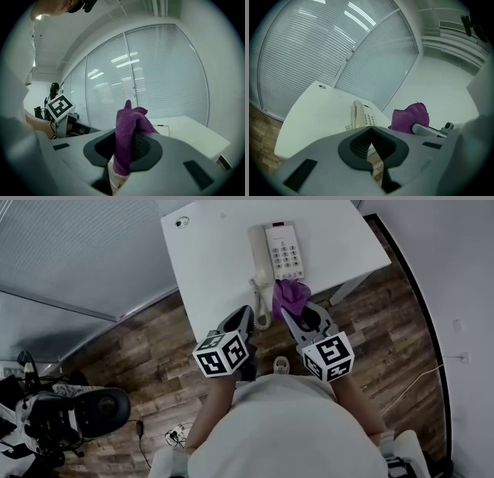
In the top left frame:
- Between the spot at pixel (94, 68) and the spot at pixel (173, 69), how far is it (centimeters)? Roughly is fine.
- My estimate is 138 cm.
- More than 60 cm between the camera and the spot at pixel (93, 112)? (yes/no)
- Yes.
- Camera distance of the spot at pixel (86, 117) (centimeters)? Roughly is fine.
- Looks like 118 cm.
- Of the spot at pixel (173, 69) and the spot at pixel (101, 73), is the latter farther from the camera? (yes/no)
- Yes.
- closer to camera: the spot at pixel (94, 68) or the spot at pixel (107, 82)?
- The spot at pixel (107, 82).
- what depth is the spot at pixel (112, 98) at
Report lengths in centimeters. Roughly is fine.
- 90 cm from the camera.
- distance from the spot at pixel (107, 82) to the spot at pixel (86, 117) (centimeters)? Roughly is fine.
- It comes to 96 cm.
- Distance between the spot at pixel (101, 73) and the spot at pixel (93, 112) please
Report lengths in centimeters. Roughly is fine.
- I get 79 cm.
